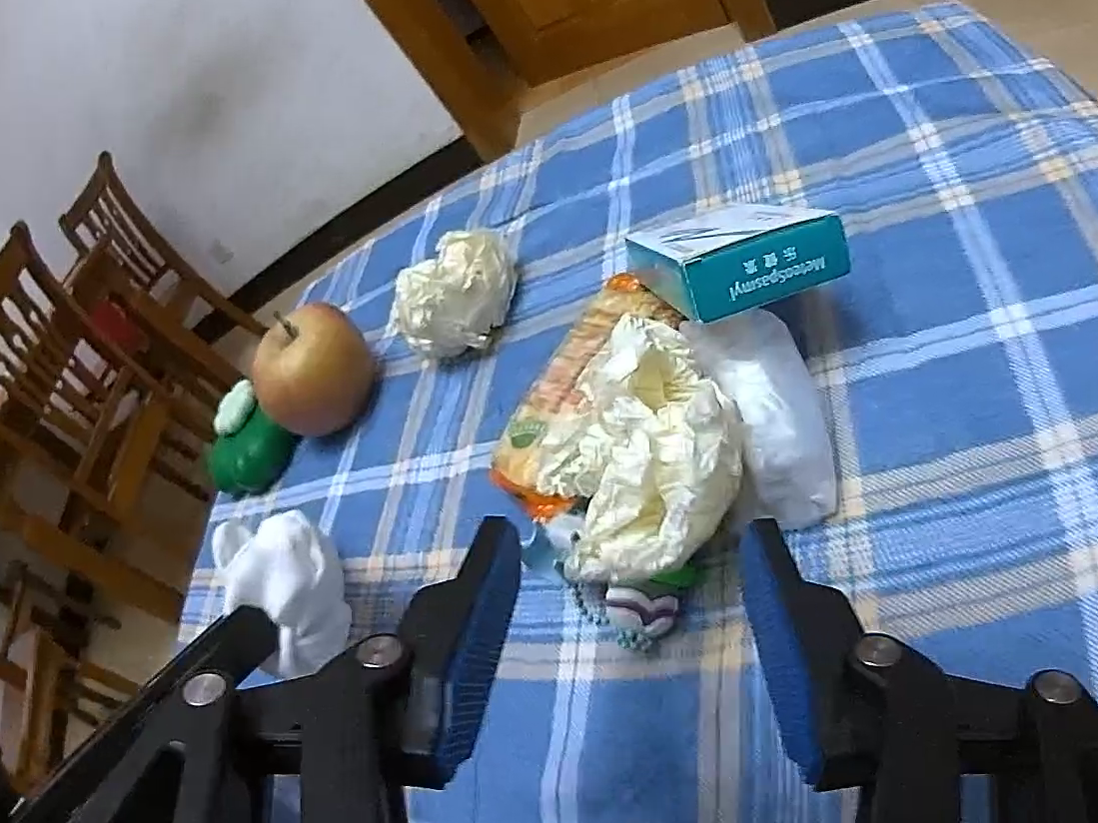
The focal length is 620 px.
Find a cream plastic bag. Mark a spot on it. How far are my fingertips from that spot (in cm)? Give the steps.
Where the fingertips would meet: pixel (640, 544), depth ≈ 12.9 cm
Cream plastic bag: pixel (651, 449), depth ≈ 13.8 cm
Forward = object depth - fingertip depth = 13.8 - 12.9 = 0.9 cm
Right of the fingertips ≈ 0.3 cm
Down from the fingertips ≈ -1.9 cm
Total distance = sqrt(forward^2 + right^2 + down^2) = sqrt(0.9^2 + 0.3^2 + (-1.9)^2) = 2.1 cm
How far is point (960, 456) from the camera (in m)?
0.158
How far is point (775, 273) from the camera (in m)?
0.165
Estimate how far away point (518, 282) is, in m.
0.308
